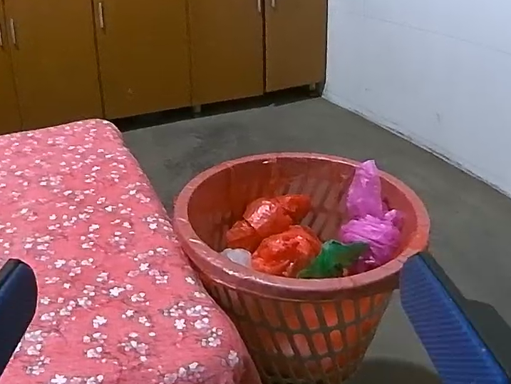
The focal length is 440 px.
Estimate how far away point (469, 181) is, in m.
1.43
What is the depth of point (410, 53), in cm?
165.8
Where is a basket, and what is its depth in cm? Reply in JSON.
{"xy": [306, 331], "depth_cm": 38.2}
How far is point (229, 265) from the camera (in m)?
0.37
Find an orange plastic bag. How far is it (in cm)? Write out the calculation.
Position in the image: (282, 254)
Opposite edges: (268, 236), (302, 268)
Size in the image = sqrt((302 - 268)^2 + (268 - 236)^2) = 47 px
Real size ≈ 5.1 cm
Depth = focal length * real size / size in the image = 440 * 5.1 / 47 = 47.7 cm
